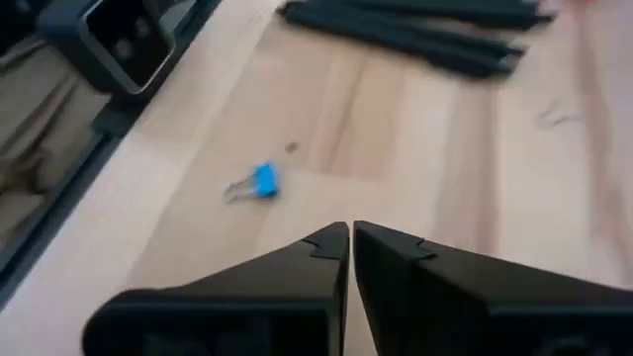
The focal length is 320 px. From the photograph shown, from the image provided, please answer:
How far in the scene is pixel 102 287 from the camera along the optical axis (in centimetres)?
13.1

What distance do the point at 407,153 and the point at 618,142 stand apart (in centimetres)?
9.5

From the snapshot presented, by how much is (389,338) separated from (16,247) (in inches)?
6.60

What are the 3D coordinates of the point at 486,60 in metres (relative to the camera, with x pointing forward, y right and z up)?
(0.167, 0.088, 0.062)

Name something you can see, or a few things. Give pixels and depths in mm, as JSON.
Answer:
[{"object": "black frame rail", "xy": [65, 194], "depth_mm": 157}, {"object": "small blue clip", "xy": [259, 180], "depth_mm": 146}]

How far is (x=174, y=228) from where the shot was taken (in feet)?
0.465

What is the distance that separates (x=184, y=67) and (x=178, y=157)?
68 millimetres

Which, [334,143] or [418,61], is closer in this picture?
[334,143]

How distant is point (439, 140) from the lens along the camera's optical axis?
0.153 m

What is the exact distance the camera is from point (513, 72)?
0.559 feet

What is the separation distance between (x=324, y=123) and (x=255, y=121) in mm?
37

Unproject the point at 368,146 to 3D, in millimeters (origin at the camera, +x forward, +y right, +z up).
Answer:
(154, 24, 15)

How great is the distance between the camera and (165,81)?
191mm

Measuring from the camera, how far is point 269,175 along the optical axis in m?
0.146

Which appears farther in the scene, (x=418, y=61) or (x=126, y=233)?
(x=418, y=61)

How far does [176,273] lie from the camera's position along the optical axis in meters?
0.132

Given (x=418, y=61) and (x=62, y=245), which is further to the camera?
(x=418, y=61)

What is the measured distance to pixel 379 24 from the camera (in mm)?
189
